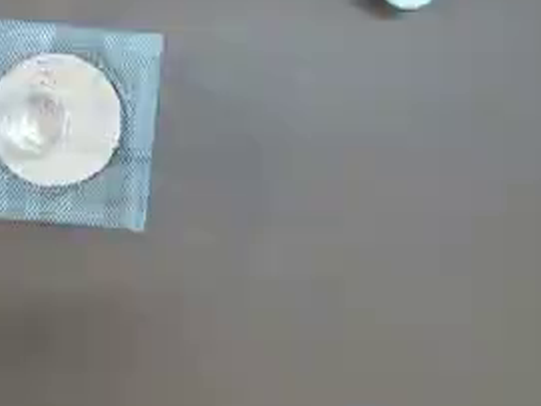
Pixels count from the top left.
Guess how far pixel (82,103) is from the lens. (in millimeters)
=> 469 mm.
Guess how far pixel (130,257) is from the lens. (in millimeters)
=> 609 mm.
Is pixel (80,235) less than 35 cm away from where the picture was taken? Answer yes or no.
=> No.
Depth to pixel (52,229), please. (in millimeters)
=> 596 mm.
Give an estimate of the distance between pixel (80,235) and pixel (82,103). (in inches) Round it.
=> 6 in.
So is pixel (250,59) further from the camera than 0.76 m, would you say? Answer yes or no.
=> No.
